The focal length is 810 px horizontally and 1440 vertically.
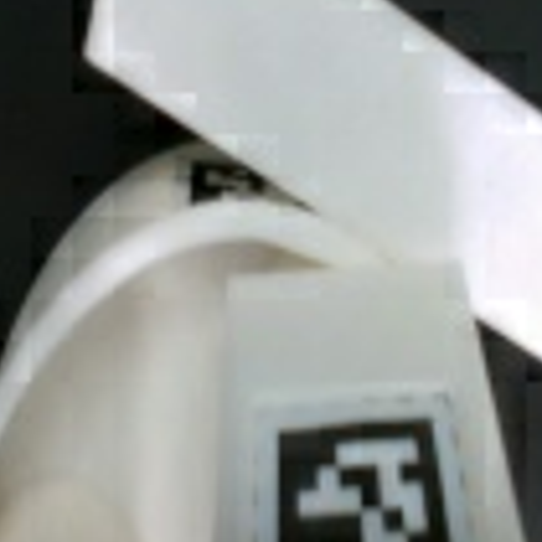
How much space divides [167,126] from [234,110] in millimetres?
33

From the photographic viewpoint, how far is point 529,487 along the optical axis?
167mm

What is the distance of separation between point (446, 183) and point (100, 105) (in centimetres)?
6.3

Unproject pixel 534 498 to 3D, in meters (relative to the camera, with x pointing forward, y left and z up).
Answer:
(0.168, -0.055, -0.027)

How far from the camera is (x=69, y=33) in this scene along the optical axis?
0.147 m

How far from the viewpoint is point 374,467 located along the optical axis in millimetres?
85

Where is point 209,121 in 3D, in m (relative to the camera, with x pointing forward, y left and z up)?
(0.120, 0.009, 0.012)

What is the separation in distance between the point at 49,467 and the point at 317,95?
63mm

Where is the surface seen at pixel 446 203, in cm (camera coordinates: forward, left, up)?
(12.4, -2.7, 0.6)

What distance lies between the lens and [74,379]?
5.70 inches

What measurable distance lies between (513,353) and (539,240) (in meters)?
0.038

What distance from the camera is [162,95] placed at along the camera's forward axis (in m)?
0.119

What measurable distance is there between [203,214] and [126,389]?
1.43 inches

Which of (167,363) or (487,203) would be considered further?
(167,363)

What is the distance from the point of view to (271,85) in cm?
12.0

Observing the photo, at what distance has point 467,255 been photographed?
0.126 metres

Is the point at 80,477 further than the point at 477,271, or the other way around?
the point at 80,477

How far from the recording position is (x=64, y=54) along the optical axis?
0.484 feet

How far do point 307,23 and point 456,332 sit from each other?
0.038 m

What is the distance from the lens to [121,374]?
0.484 ft
